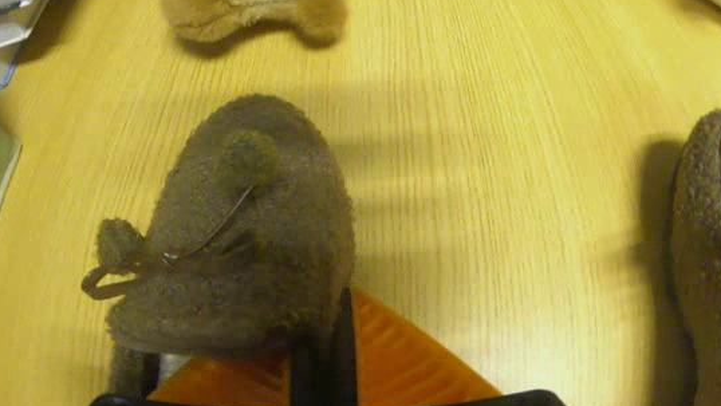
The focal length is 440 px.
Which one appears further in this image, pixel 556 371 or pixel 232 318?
pixel 556 371

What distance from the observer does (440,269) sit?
19.6cm

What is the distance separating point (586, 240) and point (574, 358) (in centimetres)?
6.5

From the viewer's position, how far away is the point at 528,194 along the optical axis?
8.17 inches

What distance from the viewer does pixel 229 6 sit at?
22.2cm

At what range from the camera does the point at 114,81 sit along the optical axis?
26.3cm

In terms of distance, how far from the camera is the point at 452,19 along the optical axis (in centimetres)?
26.8

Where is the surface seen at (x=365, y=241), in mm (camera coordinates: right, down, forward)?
(2, 21, 204)

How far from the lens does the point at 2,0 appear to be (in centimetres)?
18.6

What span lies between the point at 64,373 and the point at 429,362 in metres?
0.19

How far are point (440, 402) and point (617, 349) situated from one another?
12.7 cm

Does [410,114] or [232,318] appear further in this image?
[410,114]

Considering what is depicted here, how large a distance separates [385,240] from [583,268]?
96 millimetres

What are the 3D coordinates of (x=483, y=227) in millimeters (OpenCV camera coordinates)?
(58, 15, 203)

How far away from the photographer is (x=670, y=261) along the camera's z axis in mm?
180

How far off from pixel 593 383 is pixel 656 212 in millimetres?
103

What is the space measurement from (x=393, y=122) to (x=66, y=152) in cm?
20.9

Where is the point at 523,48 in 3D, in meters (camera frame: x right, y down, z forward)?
(0.106, -0.108, 0.251)

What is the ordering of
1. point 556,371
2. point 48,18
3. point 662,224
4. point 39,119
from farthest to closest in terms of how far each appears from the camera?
point 48,18 → point 39,119 → point 662,224 → point 556,371

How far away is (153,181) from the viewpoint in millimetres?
226

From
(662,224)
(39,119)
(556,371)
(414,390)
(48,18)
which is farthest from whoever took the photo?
(48,18)

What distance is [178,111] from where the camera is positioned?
247mm

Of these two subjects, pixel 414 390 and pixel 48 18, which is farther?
pixel 48 18
